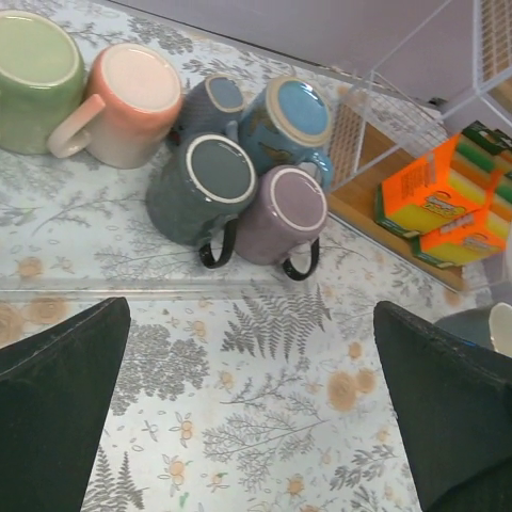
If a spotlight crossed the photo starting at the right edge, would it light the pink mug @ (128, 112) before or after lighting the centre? After.
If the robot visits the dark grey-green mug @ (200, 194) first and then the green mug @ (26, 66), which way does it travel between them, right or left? Left.
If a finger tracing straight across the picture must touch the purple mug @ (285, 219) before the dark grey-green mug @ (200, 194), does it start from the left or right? Right.
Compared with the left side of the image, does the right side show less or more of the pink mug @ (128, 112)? Less.
